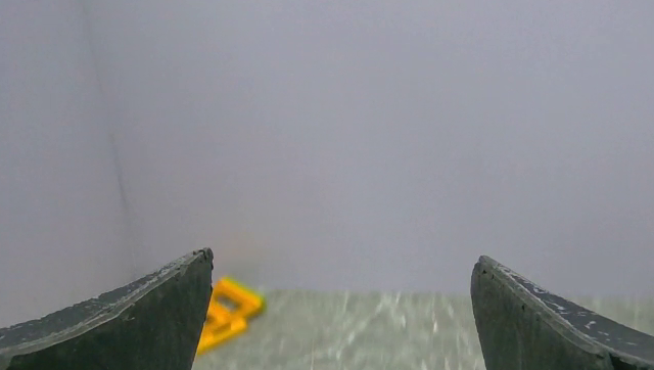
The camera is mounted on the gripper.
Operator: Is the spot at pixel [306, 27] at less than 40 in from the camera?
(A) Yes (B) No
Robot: A
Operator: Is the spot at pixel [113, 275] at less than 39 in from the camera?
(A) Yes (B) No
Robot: A
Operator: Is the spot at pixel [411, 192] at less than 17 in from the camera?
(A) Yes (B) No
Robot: B
